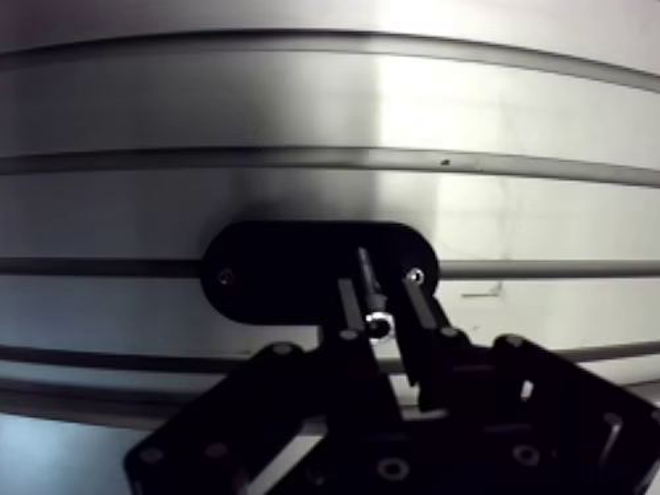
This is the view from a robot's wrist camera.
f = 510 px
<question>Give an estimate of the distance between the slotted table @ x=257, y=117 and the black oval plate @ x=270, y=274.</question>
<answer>Roughly 6.6 cm</answer>
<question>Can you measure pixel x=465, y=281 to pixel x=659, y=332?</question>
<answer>Roughly 14.0 cm</answer>
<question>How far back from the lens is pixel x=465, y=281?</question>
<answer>Roughly 23.4 cm</answer>
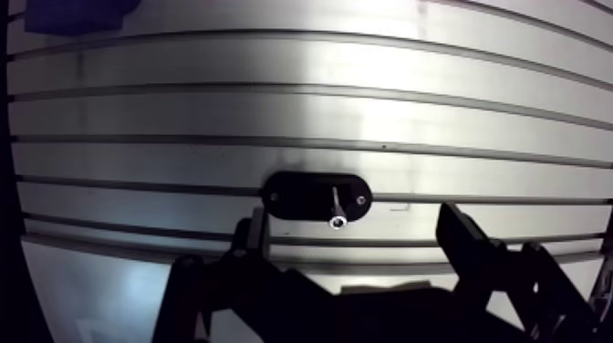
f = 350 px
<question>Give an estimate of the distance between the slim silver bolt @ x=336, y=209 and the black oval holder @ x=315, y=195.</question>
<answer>Roughly 3.3 cm</answer>
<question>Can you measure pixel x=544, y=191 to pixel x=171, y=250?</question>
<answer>Roughly 42.9 cm</answer>
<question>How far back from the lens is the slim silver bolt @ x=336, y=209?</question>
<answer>Roughly 29.3 cm</answer>
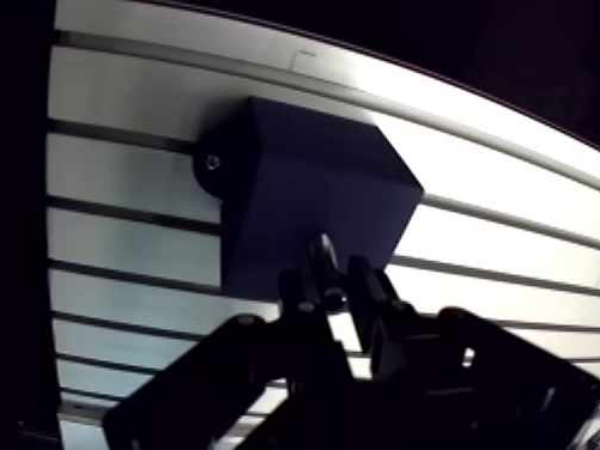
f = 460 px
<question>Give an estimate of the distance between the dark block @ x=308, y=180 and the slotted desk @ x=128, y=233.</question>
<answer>Roughly 13.8 cm</answer>
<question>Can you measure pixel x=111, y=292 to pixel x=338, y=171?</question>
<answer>Roughly 19.1 cm</answer>
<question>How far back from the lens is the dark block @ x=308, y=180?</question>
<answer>Roughly 18.4 cm</answer>
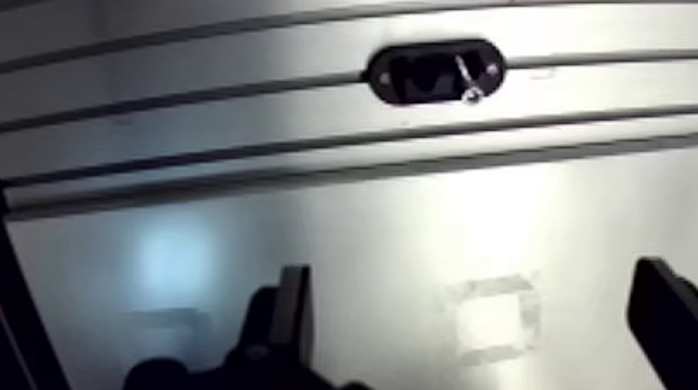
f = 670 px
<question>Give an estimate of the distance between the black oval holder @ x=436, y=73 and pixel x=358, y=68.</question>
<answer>Roughly 5.9 cm</answer>
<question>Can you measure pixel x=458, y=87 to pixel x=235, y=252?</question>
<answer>Roughly 22.7 cm</answer>
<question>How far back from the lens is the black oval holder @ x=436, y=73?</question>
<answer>Roughly 47.7 cm</answer>
